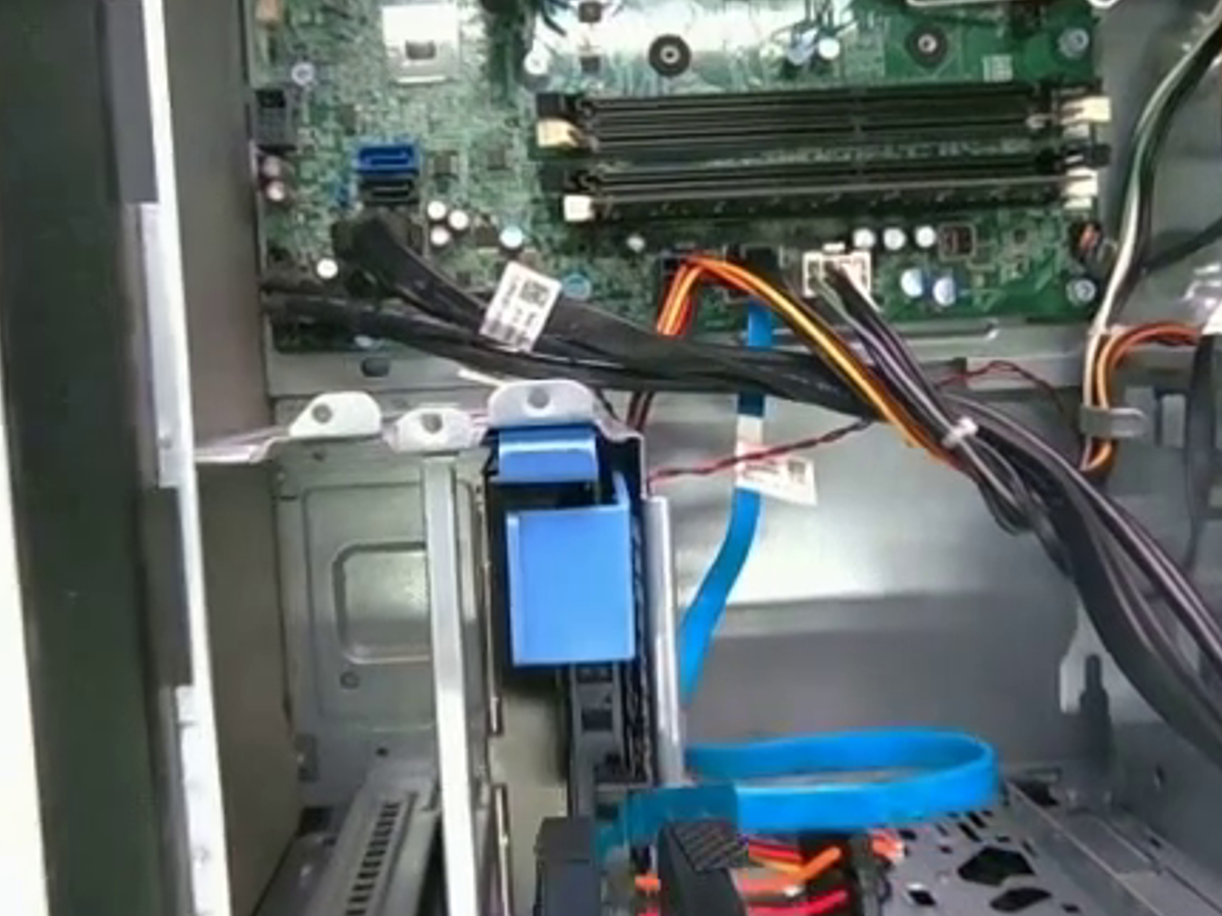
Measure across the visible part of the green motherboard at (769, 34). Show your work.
Real span ≈ 24.3 cm
Endpoints: (250, 34), (1092, 34)
Span in pixels = 1092 − 250 = 842 px
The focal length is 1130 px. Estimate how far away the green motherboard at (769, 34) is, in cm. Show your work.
Distance from the camera = focal length × real span ÷ span in pixels = 1130 × 24.3 ÷ 842 = 32.6 cm
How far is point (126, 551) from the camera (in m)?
0.172
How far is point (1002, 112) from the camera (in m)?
0.321
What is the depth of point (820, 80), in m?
0.325
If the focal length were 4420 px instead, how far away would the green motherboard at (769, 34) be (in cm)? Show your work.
Distance from the camera = focal length × real span ÷ span in pixels = 4420 × 24.3 ÷ 842 = 127.6 cm
